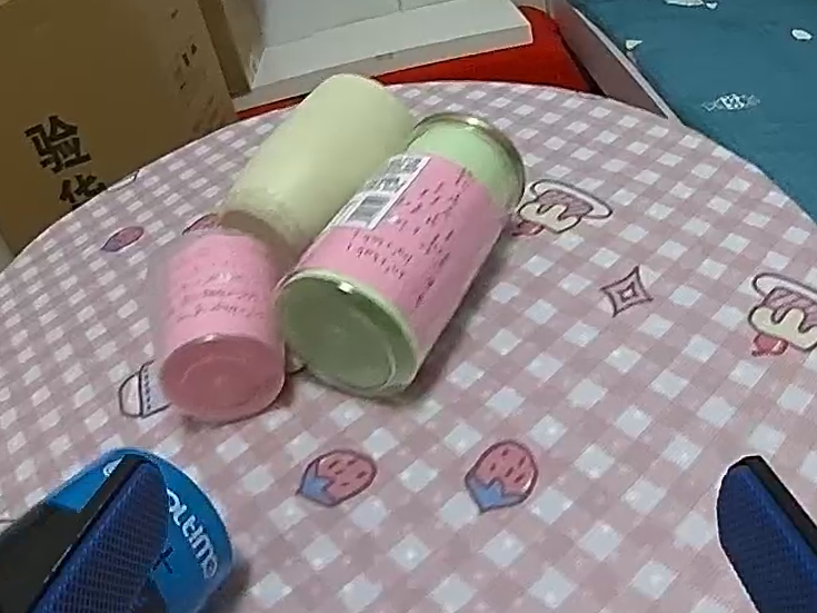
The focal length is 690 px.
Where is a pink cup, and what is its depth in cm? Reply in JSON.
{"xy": [217, 343], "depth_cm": 26.7}
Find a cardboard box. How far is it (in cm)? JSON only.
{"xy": [229, 7], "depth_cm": 135.9}
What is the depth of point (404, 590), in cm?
22.1
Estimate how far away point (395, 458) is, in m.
0.267
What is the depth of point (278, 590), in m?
0.228
